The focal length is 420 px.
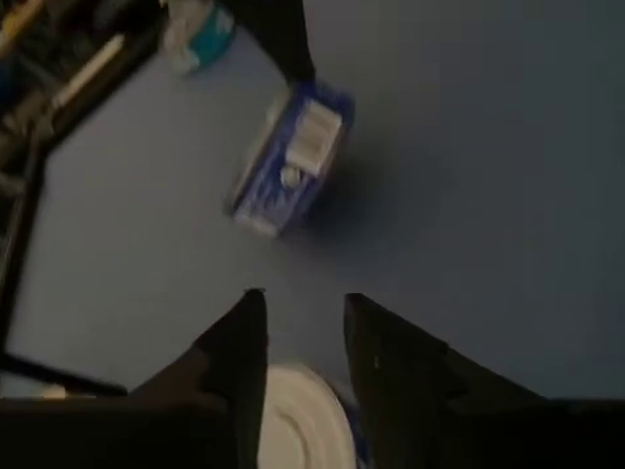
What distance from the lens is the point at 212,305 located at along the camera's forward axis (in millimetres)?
264

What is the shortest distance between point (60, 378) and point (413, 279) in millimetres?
205

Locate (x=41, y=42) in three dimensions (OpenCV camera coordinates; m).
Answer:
(-1.994, -1.412, 2.919)

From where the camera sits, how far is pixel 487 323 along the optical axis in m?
0.176

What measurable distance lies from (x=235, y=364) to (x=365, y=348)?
0.033m

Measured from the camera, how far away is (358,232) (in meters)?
0.230

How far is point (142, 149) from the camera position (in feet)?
1.378

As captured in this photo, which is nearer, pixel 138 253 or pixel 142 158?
pixel 138 253

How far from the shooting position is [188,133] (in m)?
0.381

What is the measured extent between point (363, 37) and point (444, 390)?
29.0 centimetres

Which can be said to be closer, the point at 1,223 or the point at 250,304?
the point at 250,304

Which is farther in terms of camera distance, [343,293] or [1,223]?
[1,223]

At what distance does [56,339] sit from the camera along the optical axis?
351mm

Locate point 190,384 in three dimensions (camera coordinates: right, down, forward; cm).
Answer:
(-1.7, 2.1, 5.9)

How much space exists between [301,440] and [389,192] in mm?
132

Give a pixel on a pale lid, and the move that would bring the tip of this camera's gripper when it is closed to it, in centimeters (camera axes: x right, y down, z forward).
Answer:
(300, 417), offset (-0.6, 5.3, 5.7)

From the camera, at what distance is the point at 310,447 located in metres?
0.159

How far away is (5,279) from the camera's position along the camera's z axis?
17.37 inches
